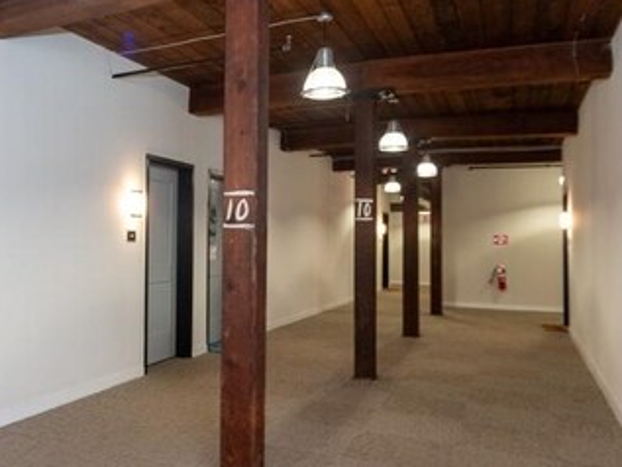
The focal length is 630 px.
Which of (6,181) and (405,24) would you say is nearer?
(6,181)

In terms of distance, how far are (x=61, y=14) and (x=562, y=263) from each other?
11.0m

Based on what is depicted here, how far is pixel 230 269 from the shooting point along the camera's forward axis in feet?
10.8

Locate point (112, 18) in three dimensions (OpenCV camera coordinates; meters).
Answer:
(-1.49, -1.62, 4.47)

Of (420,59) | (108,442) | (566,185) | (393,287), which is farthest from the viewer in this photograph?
(393,287)

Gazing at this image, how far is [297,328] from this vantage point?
932 cm

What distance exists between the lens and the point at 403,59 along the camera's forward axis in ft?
19.2

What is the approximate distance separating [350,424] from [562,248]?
8.89 m

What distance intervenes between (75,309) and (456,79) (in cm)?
383

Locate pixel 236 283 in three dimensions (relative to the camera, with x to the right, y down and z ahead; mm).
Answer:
(-401, 260, 3273)

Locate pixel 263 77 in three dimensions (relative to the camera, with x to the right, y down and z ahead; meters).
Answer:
(-0.26, -0.83, 3.32)

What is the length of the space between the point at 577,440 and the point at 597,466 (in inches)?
20.0

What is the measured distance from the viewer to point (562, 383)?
6.54 meters

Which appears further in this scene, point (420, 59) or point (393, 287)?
point (393, 287)

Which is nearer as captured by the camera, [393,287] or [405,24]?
[405,24]

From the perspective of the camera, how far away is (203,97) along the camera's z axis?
665 centimetres

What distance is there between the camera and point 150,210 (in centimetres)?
620

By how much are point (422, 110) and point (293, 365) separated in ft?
12.2

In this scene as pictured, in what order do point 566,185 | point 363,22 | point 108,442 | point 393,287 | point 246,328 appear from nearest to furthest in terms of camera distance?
point 246,328 → point 108,442 → point 363,22 → point 566,185 → point 393,287

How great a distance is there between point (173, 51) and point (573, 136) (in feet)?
18.4

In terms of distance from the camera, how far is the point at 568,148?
31.7 feet

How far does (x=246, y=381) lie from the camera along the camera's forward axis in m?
3.29

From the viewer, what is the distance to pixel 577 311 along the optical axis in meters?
8.88
